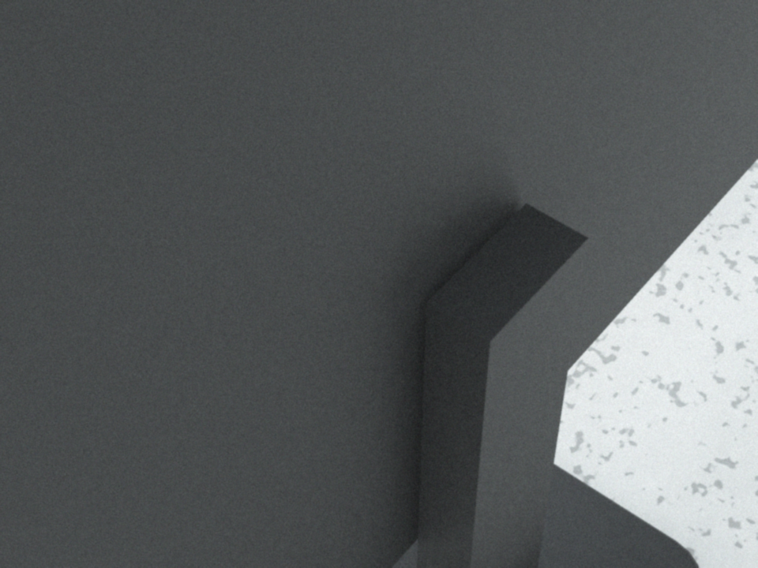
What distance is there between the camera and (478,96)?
45.8 cm

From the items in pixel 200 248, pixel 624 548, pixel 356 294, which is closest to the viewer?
pixel 200 248

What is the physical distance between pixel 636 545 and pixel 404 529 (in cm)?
19.4

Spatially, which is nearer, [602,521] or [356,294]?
[356,294]

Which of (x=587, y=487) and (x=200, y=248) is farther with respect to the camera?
(x=587, y=487)

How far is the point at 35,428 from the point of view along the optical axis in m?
0.354

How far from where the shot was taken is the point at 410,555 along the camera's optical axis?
748 mm

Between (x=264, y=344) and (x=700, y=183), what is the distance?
1.055 feet

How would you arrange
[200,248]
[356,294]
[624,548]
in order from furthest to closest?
[624,548], [356,294], [200,248]

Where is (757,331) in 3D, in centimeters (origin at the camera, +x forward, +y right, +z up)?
(84.8, 20.4, -2.6)

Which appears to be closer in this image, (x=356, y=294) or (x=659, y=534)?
(x=356, y=294)

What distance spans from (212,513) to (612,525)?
350mm

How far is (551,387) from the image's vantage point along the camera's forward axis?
1.860 ft

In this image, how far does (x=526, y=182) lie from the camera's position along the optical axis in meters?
0.522

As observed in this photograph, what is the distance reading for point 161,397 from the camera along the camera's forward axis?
15.52 inches

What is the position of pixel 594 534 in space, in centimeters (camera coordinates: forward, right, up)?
(75.6, 10.4, -12.0)

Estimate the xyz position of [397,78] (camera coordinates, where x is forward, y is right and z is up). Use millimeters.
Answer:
(412, 5, 54)

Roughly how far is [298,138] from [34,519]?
0.111m

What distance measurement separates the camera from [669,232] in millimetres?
689

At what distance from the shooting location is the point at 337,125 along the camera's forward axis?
0.398 m

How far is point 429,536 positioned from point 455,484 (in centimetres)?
4.8

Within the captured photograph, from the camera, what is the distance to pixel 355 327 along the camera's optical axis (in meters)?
0.469

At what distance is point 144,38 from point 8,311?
2.47 inches
